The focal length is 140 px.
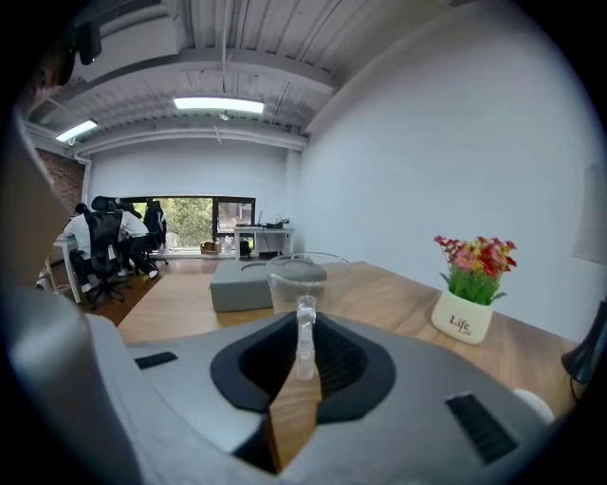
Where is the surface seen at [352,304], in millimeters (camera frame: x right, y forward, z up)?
(118, 310, -152)

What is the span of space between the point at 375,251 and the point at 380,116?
129.6 cm

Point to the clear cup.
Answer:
[302,274]

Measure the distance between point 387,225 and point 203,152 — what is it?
3.737 m

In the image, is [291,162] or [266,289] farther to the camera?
[291,162]

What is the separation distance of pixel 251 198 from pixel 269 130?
61.88 inches

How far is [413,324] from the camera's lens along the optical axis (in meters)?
0.224

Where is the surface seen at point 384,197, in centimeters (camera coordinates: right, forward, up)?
(69.8, 109.1, 36.2)

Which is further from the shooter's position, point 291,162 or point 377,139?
point 291,162

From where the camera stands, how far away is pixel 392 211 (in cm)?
103.3

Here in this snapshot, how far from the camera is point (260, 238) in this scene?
3.231m

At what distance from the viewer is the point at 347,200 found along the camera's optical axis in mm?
1564

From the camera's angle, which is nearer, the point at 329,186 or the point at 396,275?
the point at 396,275

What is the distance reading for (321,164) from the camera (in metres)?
2.121

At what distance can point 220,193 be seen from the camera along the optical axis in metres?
2.914

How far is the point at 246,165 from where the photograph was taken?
9.669ft

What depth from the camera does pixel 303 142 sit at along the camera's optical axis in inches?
107.30

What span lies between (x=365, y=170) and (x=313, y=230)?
1.275 m
